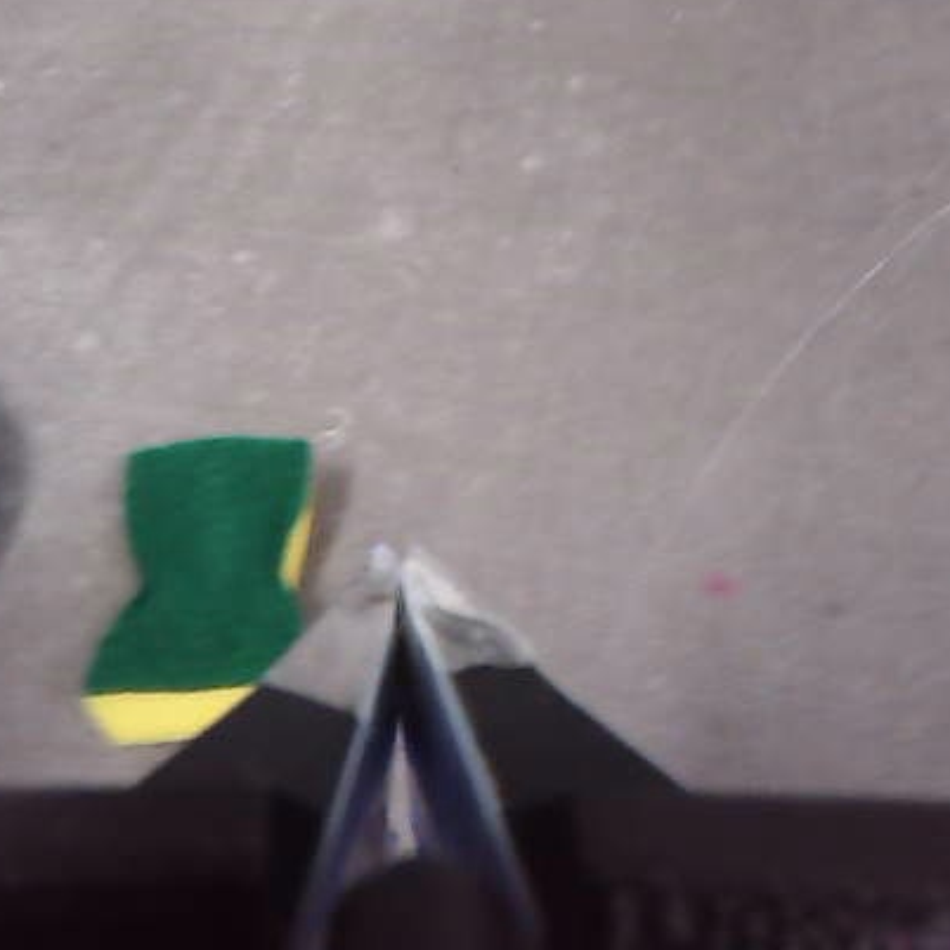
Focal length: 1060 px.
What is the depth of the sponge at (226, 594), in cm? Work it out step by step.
Physical size ≈ 5.8 cm
Endpoints: (138, 577), (303, 609)
Size in the image = sqrt((303 - 138)^2 + (609 - 577)^2) = 168 px
Depth = focal length * physical size / size in the image = 1060 * 5.8 / 168 = 36.6 cm
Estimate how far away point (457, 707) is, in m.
0.091
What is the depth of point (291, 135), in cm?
59.3
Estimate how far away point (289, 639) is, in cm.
32.9
